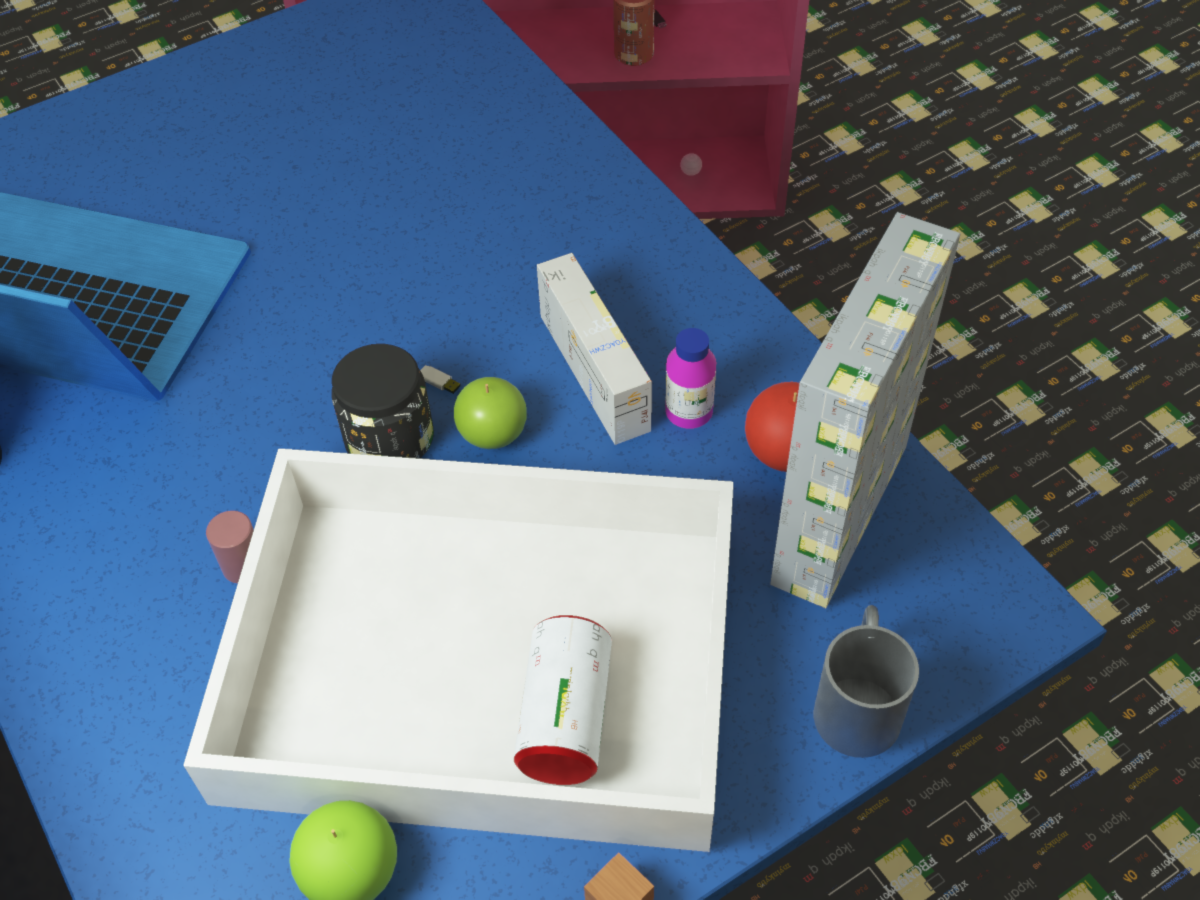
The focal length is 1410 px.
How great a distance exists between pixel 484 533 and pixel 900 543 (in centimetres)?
37.3

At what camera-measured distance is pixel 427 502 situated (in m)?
1.269

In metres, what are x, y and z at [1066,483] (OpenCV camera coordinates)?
(0.729, 0.052, 2.206)

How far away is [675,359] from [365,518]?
0.317 m

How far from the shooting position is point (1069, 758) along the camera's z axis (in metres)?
1.932

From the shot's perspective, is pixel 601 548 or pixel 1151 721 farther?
pixel 1151 721

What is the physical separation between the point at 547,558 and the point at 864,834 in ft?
2.771

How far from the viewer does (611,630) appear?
121.0cm

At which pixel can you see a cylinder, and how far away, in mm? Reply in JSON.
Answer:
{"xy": [230, 542], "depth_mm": 1203}

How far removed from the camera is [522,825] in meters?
1.092

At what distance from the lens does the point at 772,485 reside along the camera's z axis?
1.301 m

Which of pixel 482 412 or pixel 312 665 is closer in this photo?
pixel 312 665

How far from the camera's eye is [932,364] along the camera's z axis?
2356 millimetres

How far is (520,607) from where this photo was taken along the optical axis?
122.6cm

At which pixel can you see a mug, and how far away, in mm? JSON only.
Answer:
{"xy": [868, 679], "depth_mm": 1173}

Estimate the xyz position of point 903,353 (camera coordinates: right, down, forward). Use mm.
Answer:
(227, -72, 1058)

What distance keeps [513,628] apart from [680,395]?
269 millimetres

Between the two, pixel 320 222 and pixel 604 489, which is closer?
pixel 604 489

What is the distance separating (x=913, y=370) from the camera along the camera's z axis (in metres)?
1.153
